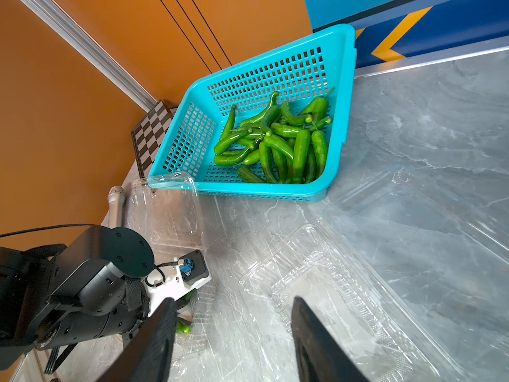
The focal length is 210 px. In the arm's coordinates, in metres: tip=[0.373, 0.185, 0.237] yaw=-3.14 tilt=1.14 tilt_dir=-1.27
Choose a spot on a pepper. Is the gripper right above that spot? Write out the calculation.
Pepper: pixel (252, 120)
Where the gripper would land: (335, 329)
Error right in the image ≈ -0.073 m
Error up in the image ≈ 0.352 m
Image right, in the arm's axes = (cos(yaw), sin(yaw)) = (cos(-3.14), sin(-3.14)) = (-1.000, -0.002)
Image up, in the arm's axes = (-sin(yaw), cos(yaw)) = (0.002, -1.000)
Move = error right * image right + error up * image up = -0.073 * (-1.000, -0.002) + 0.352 * (0.002, -1.000) = (0.074, -0.352) m
New position = tip + move = (0.373, 0.185) + (0.074, -0.352) = (0.447, -0.167) m
Distance to move = sqrt(0.074^2 + (-0.352)^2) = 0.360 m
Lined up (within 0.02 m)? 0.360 >= 0.02, so no
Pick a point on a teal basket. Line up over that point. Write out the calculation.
Teal basket: pixel (301, 69)
Where the gripper would land: (335, 329)
Error right in the image ≈ 0.046 m (measured in the arm's xy plane; from this camera angle, the point appears left of the landing spot)
Error up in the image ≈ 0.363 m
Image right, in the arm's axes = (cos(yaw), sin(yaw)) = (cos(-3.14), sin(-3.14)) = (-1.000, -0.002)
Image up, in the arm's axes = (-sin(yaw), cos(yaw)) = (0.002, -1.000)
Move = error right * image right + error up * image up = 0.046 * (-1.000, -0.002) + 0.363 * (0.002, -1.000) = (-0.045, -0.363) m
New position = tip + move = (0.373, 0.185) + (-0.045, -0.363) = (0.328, -0.178) m
Distance to move = sqrt((-0.045)^2 + (-0.363)^2) = 0.366 m
Already lined up (within 0.02 m)? 0.366 >= 0.02, so no
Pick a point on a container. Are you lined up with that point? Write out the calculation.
Container: pixel (420, 281)
Where the gripper would land: (335, 329)
Error right in the image ≈ 0.096 m
Error up in the image ≈ 0.040 m
Image right, in the arm's axes = (cos(yaw), sin(yaw)) = (cos(-3.14), sin(-3.14)) = (-1.000, -0.002)
Image up, in the arm's axes = (-sin(yaw), cos(yaw)) = (0.002, -1.000)
Move = error right * image right + error up * image up = 0.096 * (-1.000, -0.002) + 0.040 * (0.002, -1.000) = (-0.096, -0.040) m
New position = tip + move = (0.373, 0.185) + (-0.096, -0.040) = (0.277, 0.145) m
Distance to move = sqrt((-0.096)^2 + (-0.040)^2) = 0.104 m
Lined up (within 0.02 m)? 0.104 >= 0.02, so no
